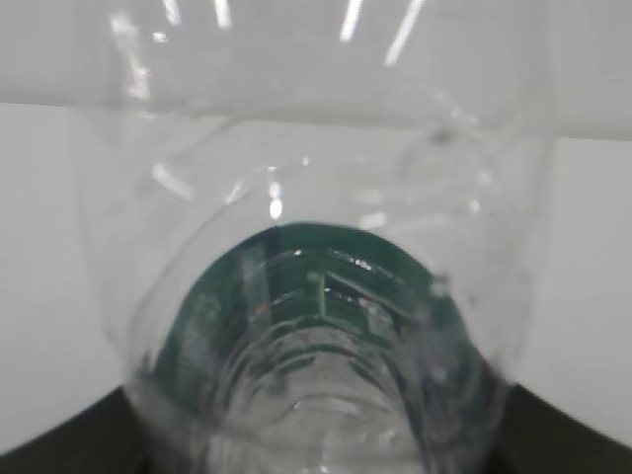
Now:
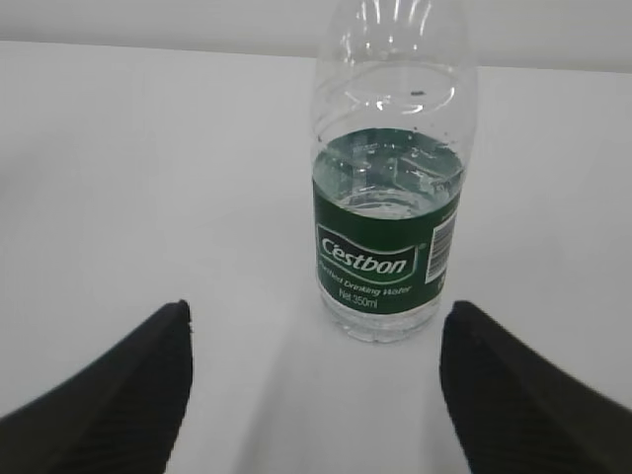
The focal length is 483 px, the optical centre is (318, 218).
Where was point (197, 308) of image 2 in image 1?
out of view
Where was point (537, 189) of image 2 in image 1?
[527, 299]
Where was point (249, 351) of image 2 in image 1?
out of view
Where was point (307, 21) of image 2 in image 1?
[219, 68]
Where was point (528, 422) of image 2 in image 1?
on the gripper
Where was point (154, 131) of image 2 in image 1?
out of view
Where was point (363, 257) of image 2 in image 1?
out of view
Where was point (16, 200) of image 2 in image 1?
out of view
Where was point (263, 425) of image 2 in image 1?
out of view
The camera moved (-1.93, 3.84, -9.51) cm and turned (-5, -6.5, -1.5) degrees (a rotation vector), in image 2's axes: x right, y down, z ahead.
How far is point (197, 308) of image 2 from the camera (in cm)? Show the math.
In image 1: out of view, so can't triangulate
Depth ≈ 24.2 cm
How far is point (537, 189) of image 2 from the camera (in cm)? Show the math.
In image 1: (527, 299)
Lens distortion: small
Corrected for the turn = (527, 299) rotated by (5, 6.5, 1.5) degrees = (591, 266)
Parallax in y = 266 - 189 = 77 px
Pixels from centre = 266 - 218 = 48 px
Depth = (focal length · move down - pixels from centre · move ahead) / parallax = (483 · 3.84 - 48 · (-9.51)) / 77 = (1854.72 - (-456.48)) / 77 = 2311.2 / 77 = 30.0 cm
